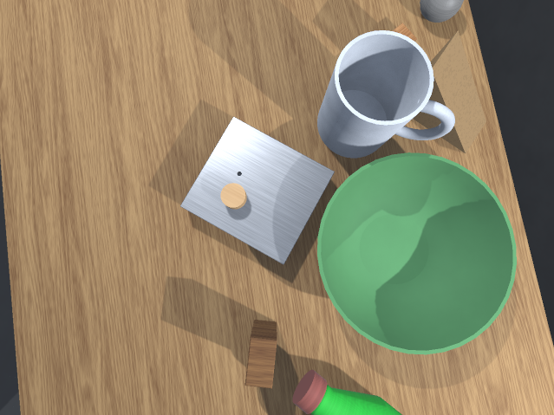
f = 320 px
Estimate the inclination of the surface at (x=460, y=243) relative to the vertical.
44 deg

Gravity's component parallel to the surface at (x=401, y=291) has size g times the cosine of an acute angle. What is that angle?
77 deg

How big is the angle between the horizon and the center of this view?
84 deg

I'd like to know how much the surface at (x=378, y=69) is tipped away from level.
90 deg

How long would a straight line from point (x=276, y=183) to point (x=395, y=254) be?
13 cm

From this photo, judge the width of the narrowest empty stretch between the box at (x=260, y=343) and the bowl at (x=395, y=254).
5 cm

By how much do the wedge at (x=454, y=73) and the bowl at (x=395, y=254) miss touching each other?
5 cm

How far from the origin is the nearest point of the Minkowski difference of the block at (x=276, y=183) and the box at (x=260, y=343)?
6 cm

